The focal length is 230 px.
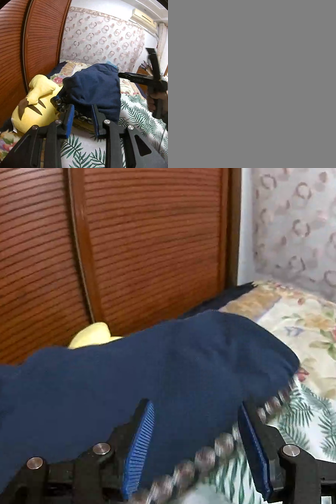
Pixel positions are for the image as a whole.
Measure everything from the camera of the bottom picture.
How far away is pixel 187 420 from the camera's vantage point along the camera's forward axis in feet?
0.49

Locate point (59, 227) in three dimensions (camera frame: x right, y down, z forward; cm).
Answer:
(-32.9, -32.0, 57.7)

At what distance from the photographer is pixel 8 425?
0.490 feet

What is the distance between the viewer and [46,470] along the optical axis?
0.06m

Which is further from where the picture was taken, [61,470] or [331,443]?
[331,443]

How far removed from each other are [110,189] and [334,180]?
5.293 ft

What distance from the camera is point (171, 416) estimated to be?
15.3 centimetres

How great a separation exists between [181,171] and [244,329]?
80.8 centimetres

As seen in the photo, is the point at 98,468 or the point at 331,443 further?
the point at 331,443

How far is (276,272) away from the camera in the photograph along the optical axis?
1847 millimetres

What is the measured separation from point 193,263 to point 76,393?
36.08 inches

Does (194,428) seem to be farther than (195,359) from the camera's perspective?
No

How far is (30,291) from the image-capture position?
1.955 feet

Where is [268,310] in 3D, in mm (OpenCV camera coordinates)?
(442, -117, 961)

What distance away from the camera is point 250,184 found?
1611 mm

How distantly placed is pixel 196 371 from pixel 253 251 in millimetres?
2073

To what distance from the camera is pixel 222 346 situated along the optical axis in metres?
0.20

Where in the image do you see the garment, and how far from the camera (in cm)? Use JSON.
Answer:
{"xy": [134, 371], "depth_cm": 18.4}
